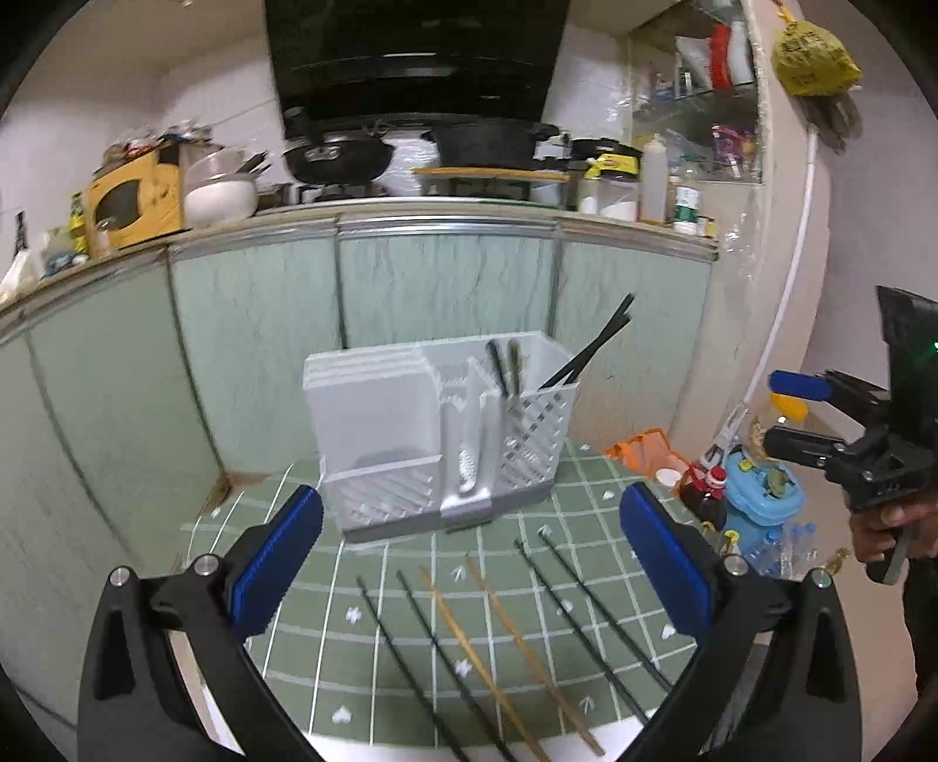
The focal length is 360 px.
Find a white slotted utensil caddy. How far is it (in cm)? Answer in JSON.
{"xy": [421, 440], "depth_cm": 30.6}
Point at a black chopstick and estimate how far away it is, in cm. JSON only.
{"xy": [418, 691], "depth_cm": 20.8}
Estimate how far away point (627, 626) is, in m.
0.259
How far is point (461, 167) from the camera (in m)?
0.753
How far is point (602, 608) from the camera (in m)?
0.278
